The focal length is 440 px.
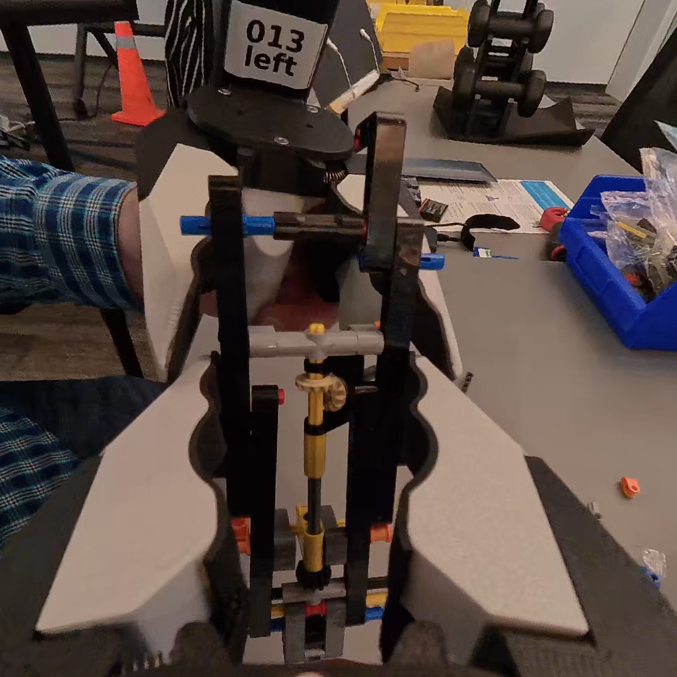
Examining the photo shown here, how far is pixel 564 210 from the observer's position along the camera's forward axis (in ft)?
2.457

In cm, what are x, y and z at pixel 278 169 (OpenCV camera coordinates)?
(-2.7, -6.9, 19.4)

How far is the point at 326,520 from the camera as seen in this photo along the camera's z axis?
0.500 feet

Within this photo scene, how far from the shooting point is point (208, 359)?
0.400ft

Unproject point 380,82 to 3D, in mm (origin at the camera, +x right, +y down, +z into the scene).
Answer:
(112, -735, 1423)

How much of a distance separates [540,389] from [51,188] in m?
0.429

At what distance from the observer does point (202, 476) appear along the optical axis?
8.3 centimetres

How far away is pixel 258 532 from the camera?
0.133 meters

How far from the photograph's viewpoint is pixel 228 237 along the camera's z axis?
114 mm

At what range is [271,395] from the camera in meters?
0.129

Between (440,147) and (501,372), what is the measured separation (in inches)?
28.64

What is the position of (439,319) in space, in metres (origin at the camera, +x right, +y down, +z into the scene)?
(0.031, -0.005, 0.144)

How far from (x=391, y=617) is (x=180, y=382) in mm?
189

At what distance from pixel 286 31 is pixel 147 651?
0.219 metres

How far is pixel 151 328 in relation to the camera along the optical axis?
4.62 inches

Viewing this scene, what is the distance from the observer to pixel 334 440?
0.355 metres
